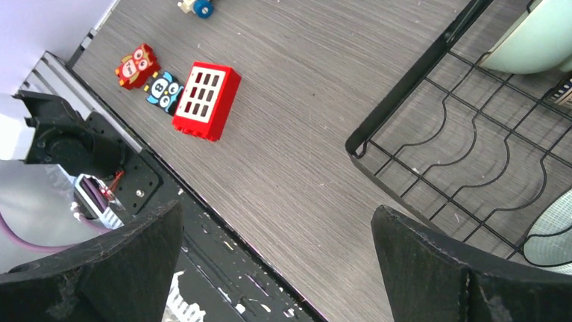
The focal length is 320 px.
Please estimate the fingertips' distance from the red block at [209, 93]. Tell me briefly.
Approximately 0.326m.
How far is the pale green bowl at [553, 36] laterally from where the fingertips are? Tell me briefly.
Approximately 0.216m to the right.
